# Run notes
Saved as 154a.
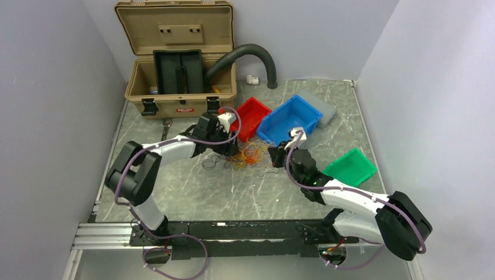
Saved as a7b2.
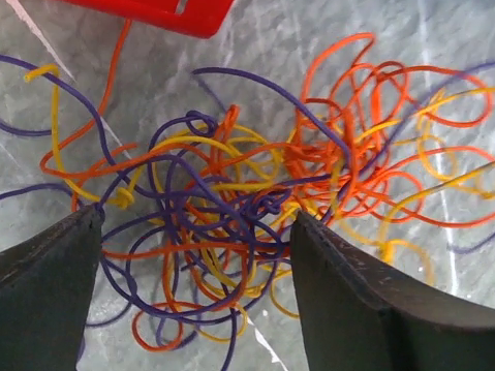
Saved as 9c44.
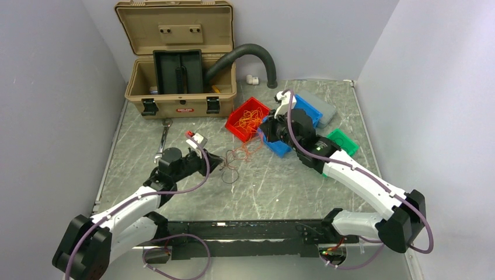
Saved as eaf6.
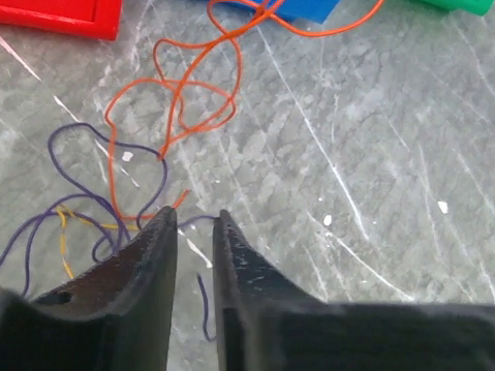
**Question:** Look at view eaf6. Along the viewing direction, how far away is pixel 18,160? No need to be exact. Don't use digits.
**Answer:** Twenty-five centimetres

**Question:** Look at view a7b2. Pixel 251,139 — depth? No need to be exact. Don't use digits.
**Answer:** Twenty centimetres

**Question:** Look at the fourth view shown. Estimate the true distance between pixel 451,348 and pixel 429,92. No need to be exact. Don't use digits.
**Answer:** Forty-one centimetres

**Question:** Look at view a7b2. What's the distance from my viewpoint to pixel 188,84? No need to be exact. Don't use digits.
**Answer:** Eighteen centimetres

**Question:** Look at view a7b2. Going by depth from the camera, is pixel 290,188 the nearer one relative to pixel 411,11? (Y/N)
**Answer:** Y

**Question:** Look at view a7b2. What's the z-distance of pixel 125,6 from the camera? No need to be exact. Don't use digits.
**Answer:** Fourteen centimetres

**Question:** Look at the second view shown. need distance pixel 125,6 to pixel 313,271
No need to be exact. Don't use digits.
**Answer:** Ten centimetres

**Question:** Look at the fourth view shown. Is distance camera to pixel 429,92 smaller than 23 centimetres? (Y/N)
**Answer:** N

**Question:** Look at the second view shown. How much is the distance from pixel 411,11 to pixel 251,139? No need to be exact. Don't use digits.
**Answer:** Eleven centimetres

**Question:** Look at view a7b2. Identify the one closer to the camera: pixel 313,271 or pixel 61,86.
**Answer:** Pixel 313,271

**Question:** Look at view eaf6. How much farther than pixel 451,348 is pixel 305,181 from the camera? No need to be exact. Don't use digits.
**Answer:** Twenty-nine centimetres

